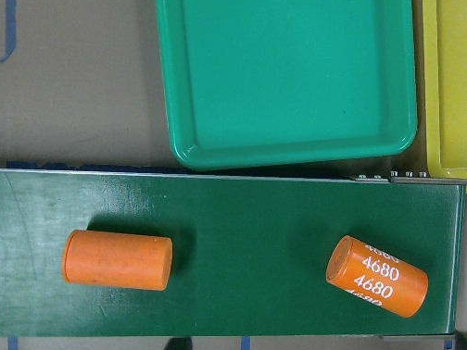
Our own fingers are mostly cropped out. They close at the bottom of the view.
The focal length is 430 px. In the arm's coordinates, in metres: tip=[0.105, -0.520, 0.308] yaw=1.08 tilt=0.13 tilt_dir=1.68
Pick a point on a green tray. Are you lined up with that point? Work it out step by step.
Green tray: at (288, 64)
Where the gripper would land: (276, 240)
Error right in the image ~ 0.022 m
Error up in the image ~ 0.176 m
Image right, in the arm's axes = (cos(yaw), sin(yaw)) = (cos(1.08), sin(1.08)) = (0.471, 0.882)
Image up, in the arm's axes = (-sin(yaw), cos(yaw)) = (-0.882, 0.471)
Move = error right * image right + error up * image up = 0.022 * (0.471, 0.882) + 0.176 * (-0.882, 0.471) = (-0.145, 0.102) m
Goal = tip + move = (0.105, -0.520) + (-0.145, 0.102) = (-0.040, -0.418) m
Distance to move = sqrt((-0.145)**2 + 0.102**2) = 0.177 m
Lined up (within 0.02 m)? 0.177 >= 0.02, so no
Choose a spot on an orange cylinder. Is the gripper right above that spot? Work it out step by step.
Orange cylinder: at (362, 269)
Where the gripper would land: (276, 240)
Error right in the image ~ 0.076 m
Error up in the image ~ -0.025 m
Image right, in the arm's axes = (cos(yaw), sin(yaw)) = (cos(1.08), sin(1.08)) = (0.471, 0.882)
Image up, in the arm's axes = (-sin(yaw), cos(yaw)) = (-0.882, 0.471)
Move = error right * image right + error up * image up = 0.076 * (0.471, 0.882) + (-0.025) * (-0.882, 0.471) = (0.058, 0.055) m
Goal = tip + move = (0.105, -0.520) + (0.058, 0.055) = (0.163, -0.465) m
Distance to move = sqrt(0.058**2 + 0.055**2) = 0.080 m
Lined up (within 0.02 m)? 0.080 >= 0.02, so no
